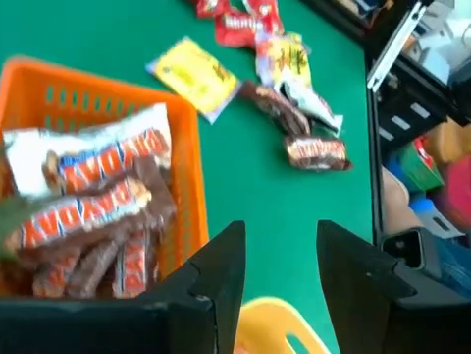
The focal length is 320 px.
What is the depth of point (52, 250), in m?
0.16
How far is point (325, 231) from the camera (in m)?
0.09
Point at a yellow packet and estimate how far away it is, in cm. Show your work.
Location: (190, 72)
Edges: (167, 52), (228, 103)
Span in pixels = √((228 − 167)² + (103 − 52)²) = 80 px
Physical span ≈ 8.0 cm
Depth = focal length × physical span ÷ span in pixels = 320 × 8.0 ÷ 80 = 32.0 cm
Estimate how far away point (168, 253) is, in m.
0.20
